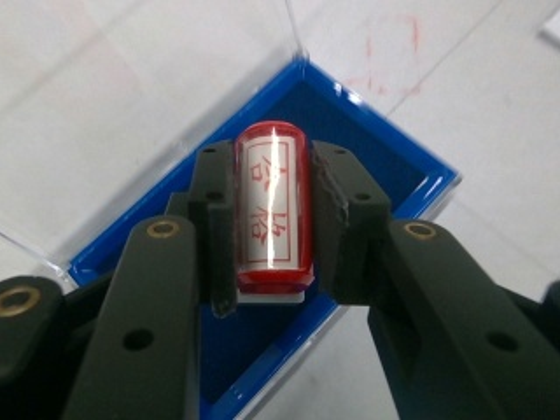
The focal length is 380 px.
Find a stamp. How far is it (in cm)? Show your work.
Pixel: (273, 205)
Opposite edges: (273, 121), (273, 300)
Apparent size = 300 - 121 = 179 px
Real size ≈ 5.0 cm
Depth = focal length · real size / apparent size = 380 · 5.0 / 179 = 10.6 cm
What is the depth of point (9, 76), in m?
0.195
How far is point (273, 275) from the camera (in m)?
0.100
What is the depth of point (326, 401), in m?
0.139
